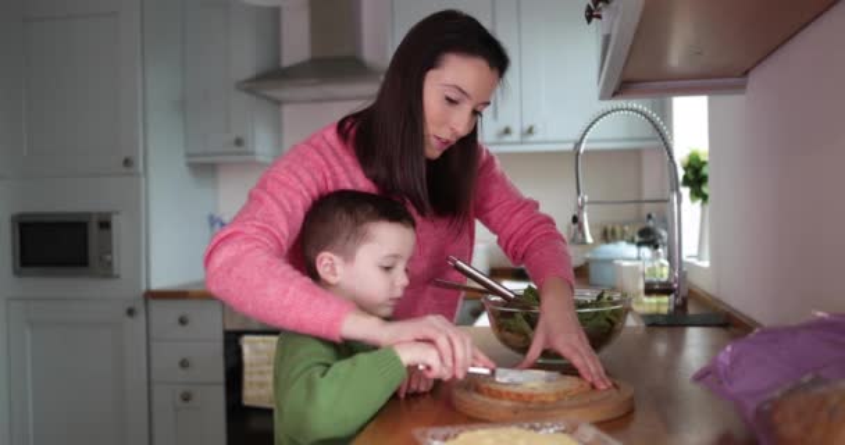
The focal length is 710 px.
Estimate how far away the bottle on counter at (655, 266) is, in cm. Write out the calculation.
Edge pixels: (658, 247), (658, 281)
Real size ~ 9.2 cm
Size in the image = 281 - 247 = 34 px
Distance from the camera = focal length * real size / size in the image = 710 * 9.2 / 34 = 192.1 cm
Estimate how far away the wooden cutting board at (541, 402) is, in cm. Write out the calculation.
Edge pixels: (450, 397), (633, 400)
Real size ~ 21.4 cm
Size in the image = sqrt((633 - 450)**2 + (400 - 397)**2) = 183 px
Distance from the camera = focal length * real size / size in the image = 710 * 21.4 / 183 = 83.0 cm
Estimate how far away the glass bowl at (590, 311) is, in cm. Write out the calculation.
Edge pixels: (488, 319), (630, 309)
Real size ~ 22.2 cm
Size in the image = sqrt((630 - 488)**2 + (319 - 309)**2) = 142 px
Distance from the camera = focal length * real size / size in the image = 710 * 22.2 / 142 = 111.0 cm
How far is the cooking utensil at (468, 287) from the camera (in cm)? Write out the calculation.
Edge pixels: (432, 282), (497, 294)
Real size ~ 10.8 cm
Size in the image = sqrt((497 - 432)**2 + (294 - 282)**2) = 66 px
Distance from the camera = focal length * real size / size in the image = 710 * 10.8 / 66 = 116.2 cm
